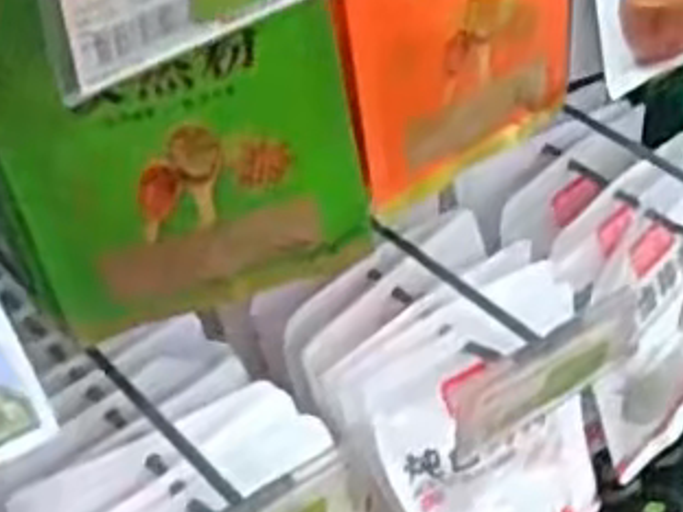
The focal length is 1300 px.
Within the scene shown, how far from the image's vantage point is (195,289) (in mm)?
504

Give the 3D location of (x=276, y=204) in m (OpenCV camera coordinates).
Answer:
(-0.024, -0.019, 0.492)

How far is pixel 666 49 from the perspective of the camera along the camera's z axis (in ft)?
2.034

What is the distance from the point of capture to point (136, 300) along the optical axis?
50.3 centimetres

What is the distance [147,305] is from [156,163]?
0.207 feet

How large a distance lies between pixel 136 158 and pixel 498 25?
0.164m

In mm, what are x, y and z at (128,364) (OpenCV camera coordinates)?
(-98, 50, 615)

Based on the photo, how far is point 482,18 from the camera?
1.731 feet

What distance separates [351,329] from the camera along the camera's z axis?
0.634 metres

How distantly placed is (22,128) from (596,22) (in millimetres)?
275

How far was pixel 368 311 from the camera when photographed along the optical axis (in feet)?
2.111

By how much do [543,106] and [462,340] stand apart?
0.116m

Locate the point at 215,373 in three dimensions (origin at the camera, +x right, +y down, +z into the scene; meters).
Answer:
(-0.058, 0.055, 0.619)

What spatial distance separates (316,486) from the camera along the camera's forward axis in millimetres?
515

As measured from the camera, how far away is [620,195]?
2.299ft

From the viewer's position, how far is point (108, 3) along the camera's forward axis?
1.182 ft
